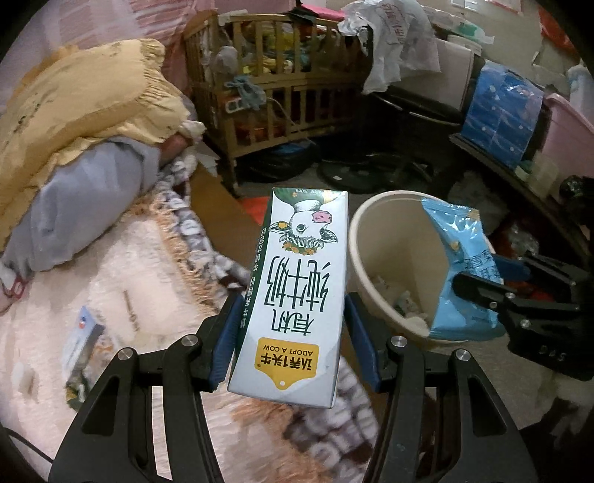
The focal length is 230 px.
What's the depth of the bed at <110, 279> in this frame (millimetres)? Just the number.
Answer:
245
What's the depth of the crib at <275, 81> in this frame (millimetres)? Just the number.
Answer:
776
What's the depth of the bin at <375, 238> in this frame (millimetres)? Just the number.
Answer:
397
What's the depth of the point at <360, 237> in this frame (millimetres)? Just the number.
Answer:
329
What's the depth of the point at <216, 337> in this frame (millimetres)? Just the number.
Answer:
80
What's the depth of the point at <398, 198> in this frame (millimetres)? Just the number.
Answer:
359
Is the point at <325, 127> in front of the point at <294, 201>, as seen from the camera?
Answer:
No
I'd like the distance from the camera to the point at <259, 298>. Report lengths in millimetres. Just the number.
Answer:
103
